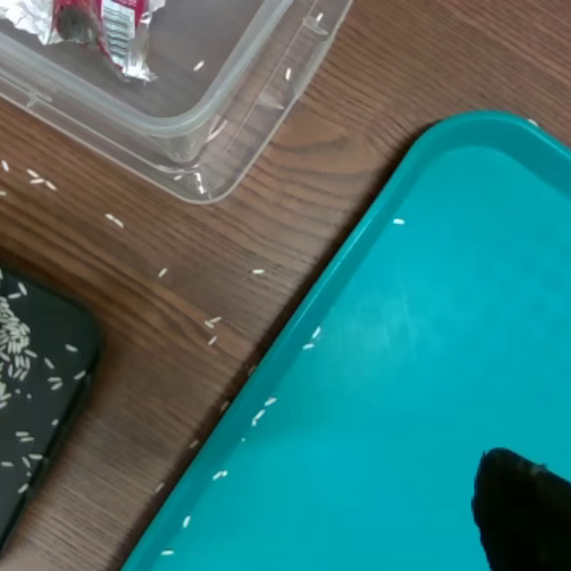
Operator: I want a half-size crop that excludes the part of the teal serving tray @ (513, 322). Which half do I discard, right or left?
Robot: right
Operator: To push the teal serving tray @ (513, 322) off the farther of the photo's left and right edges, which side of it do I poke, right or left?
Robot: right
